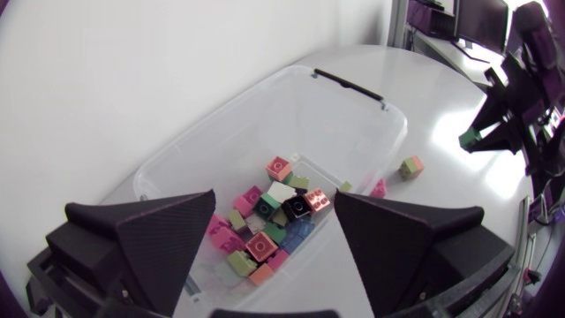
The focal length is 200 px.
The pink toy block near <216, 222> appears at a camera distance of 26.5 centimeters.
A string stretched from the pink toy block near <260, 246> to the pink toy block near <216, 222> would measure 7.2 centimeters.
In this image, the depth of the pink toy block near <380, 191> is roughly 30.1 centimeters.
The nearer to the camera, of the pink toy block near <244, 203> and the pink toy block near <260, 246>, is the pink toy block near <260, 246>.
